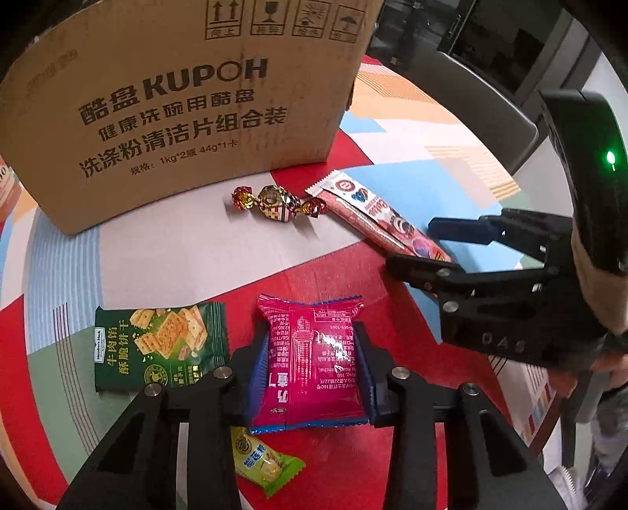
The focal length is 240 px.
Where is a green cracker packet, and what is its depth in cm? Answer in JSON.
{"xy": [171, 347], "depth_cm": 10.4}
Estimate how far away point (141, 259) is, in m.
0.129
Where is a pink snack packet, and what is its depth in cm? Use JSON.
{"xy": [313, 379], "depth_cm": 9.4}
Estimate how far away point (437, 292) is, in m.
0.117
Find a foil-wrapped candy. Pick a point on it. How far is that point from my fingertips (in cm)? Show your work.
Where the fingertips would meet: pixel (310, 329), depth ≈ 13.1 cm
Foil-wrapped candy: pixel (278, 204), depth ≈ 14.7 cm
Forward = object depth - fingertip depth = 14.7 - 13.1 = 1.6 cm
Right of the fingertips ≈ -2.1 cm
Down from the fingertips ≈ -7.4 cm
Straight-line distance = √(forward² + right² + down²) = √(1.6² + (-2.1)² + (-7.4)²) = 7.9 cm
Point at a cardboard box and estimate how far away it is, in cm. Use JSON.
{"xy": [134, 103], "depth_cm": 7.5}
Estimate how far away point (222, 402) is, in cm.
6.5
